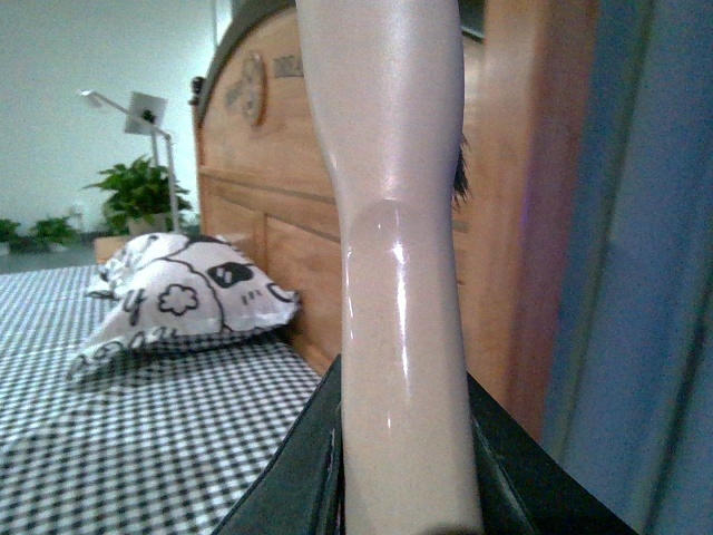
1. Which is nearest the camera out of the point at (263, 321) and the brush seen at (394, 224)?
The brush seen at (394, 224), I think.
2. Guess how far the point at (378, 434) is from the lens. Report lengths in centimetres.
About 7.3 cm from the camera.
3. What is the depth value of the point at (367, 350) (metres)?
Somewhere near 0.078 m.
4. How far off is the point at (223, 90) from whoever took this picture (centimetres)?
Close to 95.3 cm.
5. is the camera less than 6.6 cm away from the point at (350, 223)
no
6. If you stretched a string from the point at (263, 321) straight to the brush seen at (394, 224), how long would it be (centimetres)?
Roughly 72.5 cm in a straight line.
